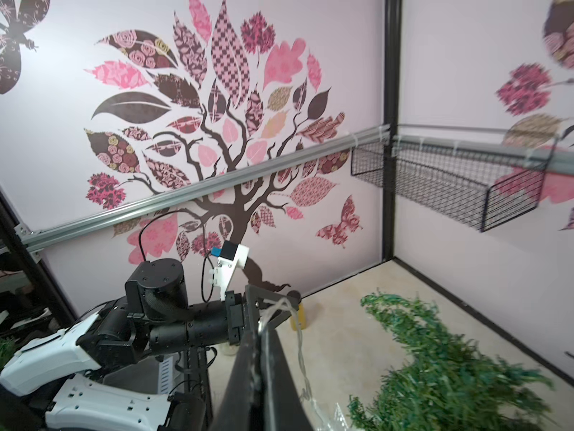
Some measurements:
Depth comparison between the spot at pixel (26, 128) and the spot at pixel (91, 365): which is farther? Tell me briefly. It would be the spot at pixel (26, 128).
Is the tree at (446, 373) further back in the scene than the spot at pixel (292, 248)? Return a boolean. false
Looking at this photo, what's the depth of the spot at pixel (362, 338)? Tell me briefly. Approximately 0.696m.
the spot at pixel (289, 175) vs the spot at pixel (55, 84), which is further away
Tell me briefly. The spot at pixel (289, 175) lies farther out.
Could you work out the distance between the tree at (446, 373) and the spot at pixel (26, 128)? Tell me briefly. That's roughly 0.769m.
How much distance separates the camera from the spot at pixel (1, 100)? Tell me briefly. The camera is 0.411m from the spot at pixel (1, 100).
